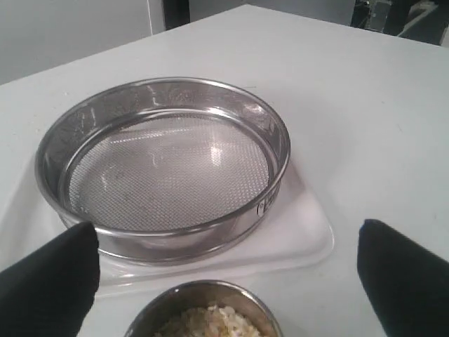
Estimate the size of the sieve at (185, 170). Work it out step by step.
True size ≈ 18.8 cm
Edges: (36, 170), (283, 170)
Size in pixels = 283 - 36 = 247 px
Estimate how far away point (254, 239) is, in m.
0.28
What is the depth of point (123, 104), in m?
0.36
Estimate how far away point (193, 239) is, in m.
0.23
